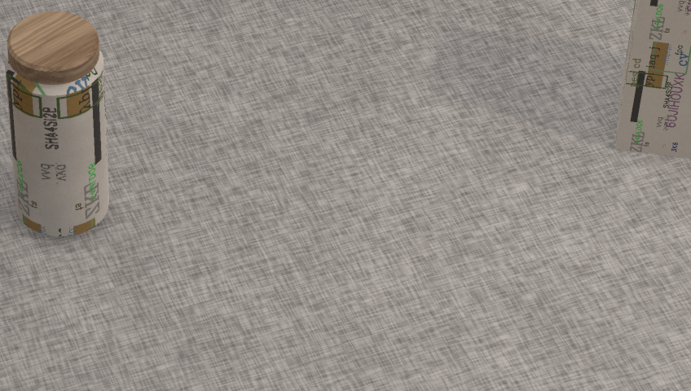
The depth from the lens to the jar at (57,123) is 1.52 m.
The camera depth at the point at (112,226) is 1.61 m.
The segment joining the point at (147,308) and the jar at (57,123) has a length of 0.14 m.
